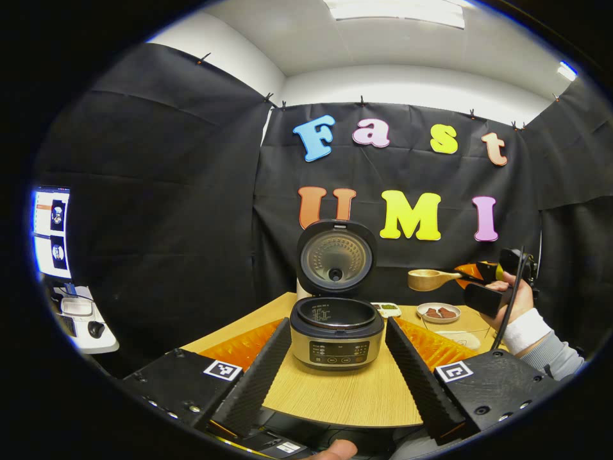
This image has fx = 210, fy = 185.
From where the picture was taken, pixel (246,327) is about 56.9 centimeters away.
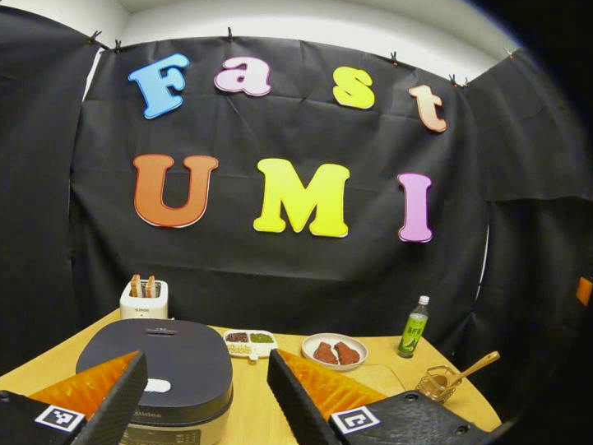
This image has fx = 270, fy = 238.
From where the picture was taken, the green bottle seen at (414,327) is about 66.4 centimeters away.
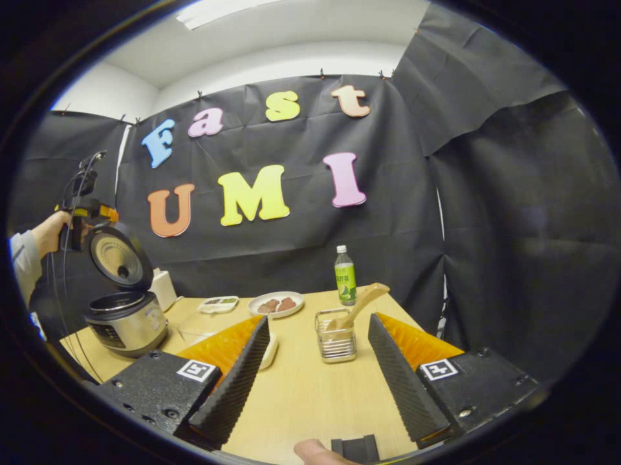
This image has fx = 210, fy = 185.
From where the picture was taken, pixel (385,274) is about 91.0 centimeters away.
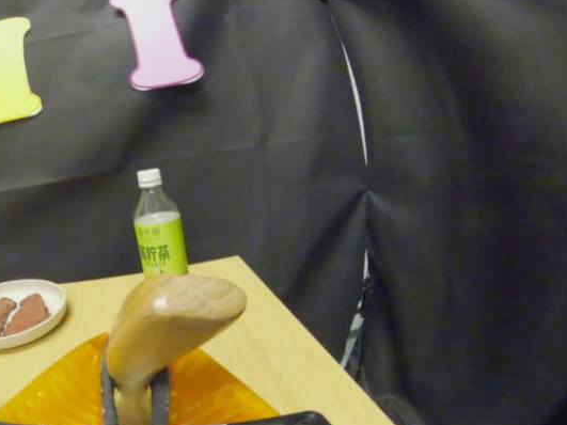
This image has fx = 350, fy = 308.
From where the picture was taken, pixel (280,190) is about 77.2 centimeters away.
